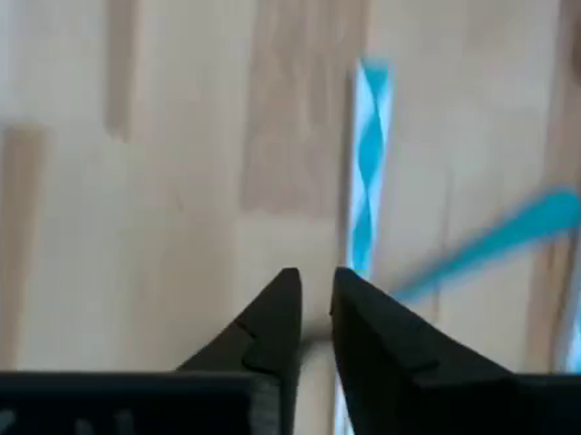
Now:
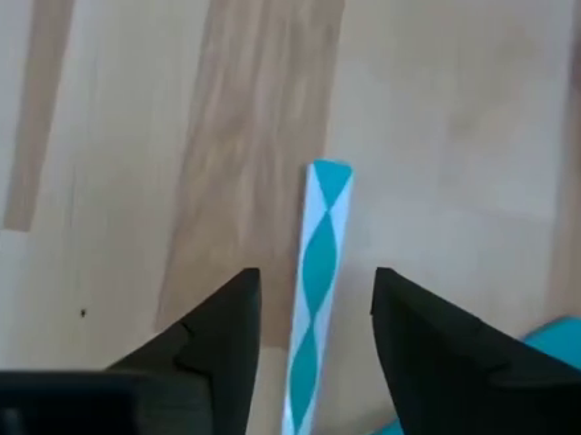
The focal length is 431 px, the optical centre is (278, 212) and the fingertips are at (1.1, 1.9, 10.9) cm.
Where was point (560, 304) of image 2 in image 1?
[551, 177]
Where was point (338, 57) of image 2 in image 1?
out of view
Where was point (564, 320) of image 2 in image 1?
[553, 195]
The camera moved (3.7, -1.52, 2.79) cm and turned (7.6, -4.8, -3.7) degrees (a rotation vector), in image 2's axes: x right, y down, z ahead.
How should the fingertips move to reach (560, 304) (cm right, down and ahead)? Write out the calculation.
Match in image 1: (551, 177)
Lens distortion: small
Without the rotation = (551, 177) rotated by (-7.6, 4.8, 3.7) degrees = (605, 254)
Disparity in y = 254 - 304 = -50 px
Pixels from centre = 254 - 212 = 42 px
Depth = (focal length * move down - pixels from centre * move ahead) / disparity = (431 * (-1.52) - 42 * 2.79) / (-50) = (-655.12 - 117.18) / (-50) = -772.3 / (-50) = 15.4 cm
Right of the camera ~ 10.2 cm
Down from the camera ~ 3.4 cm
Offset = (right, down, depth) - fingertips = (10.2, 3.4, 15.4) - (1.1, 1.9, 10.9) = (9.1, 1.5, 4.5) cm
Between the fingers? no
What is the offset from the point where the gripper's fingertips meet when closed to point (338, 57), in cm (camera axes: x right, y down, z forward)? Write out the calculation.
Match in image 1: out of view, so can't triangulate
Estimated depth ~ 14.7 cm
Right of the camera = (x - centre x) * depth / focal length = (338 - 278) * 14.7 / 431 = 2.0 cm
Down from the camera = (y - centre y) * depth / focal length = (57 - 212) * 14.7 / 431 = -5.3 cm
Offset = (right, down, depth) - fingertips = (2.0, -5.3, 14.7) - (1.1, 1.9, 10.9) = (0.9, -7.2, 3.8) cm
Between the fingers? no
